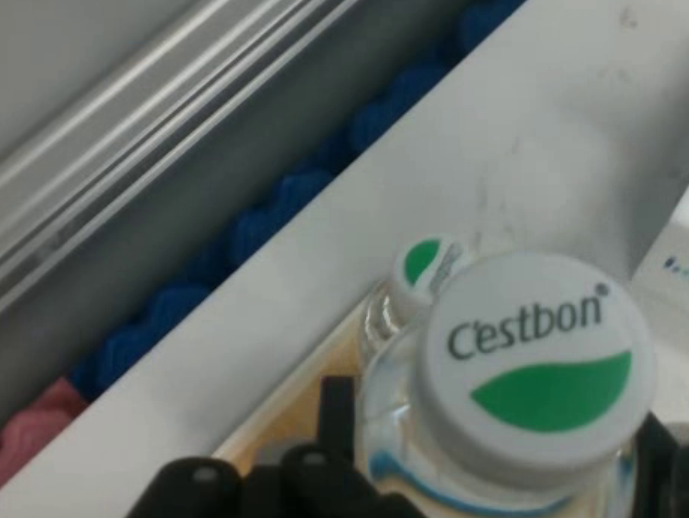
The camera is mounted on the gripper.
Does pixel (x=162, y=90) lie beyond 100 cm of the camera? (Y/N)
N.
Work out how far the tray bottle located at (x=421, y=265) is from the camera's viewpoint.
Approx. 32.8 cm.
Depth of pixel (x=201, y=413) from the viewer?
Approx. 50.4 cm.
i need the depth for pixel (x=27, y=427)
Approx. 71.6 cm.
